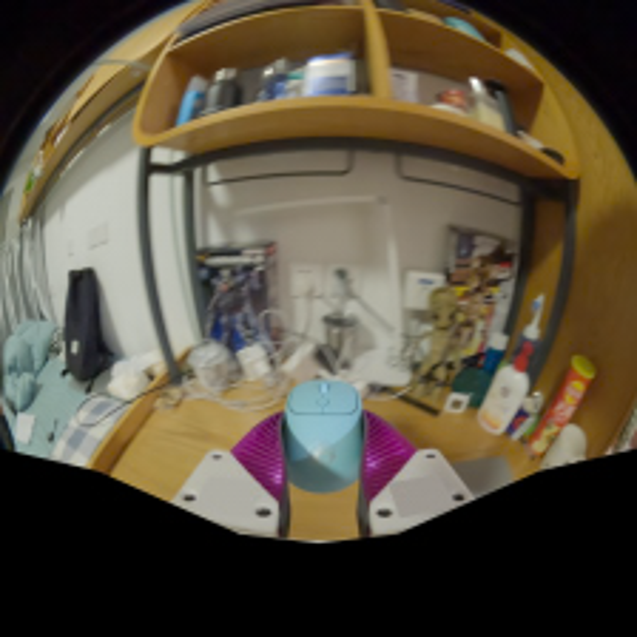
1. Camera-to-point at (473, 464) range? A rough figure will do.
The point at (473, 464) is at a depth of 0.32 m.
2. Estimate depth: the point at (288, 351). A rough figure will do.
The camera is separated from the point at (288, 351) by 0.66 m.
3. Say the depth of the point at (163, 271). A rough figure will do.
The camera is separated from the point at (163, 271) by 0.66 m.
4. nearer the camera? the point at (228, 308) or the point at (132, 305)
Between the point at (132, 305) and the point at (228, 308), the nearer to the camera turns out to be the point at (228, 308).
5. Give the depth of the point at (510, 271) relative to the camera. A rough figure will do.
The distance from the camera to the point at (510, 271) is 0.46 m.
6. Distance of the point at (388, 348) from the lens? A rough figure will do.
The distance from the camera to the point at (388, 348) is 0.66 m.
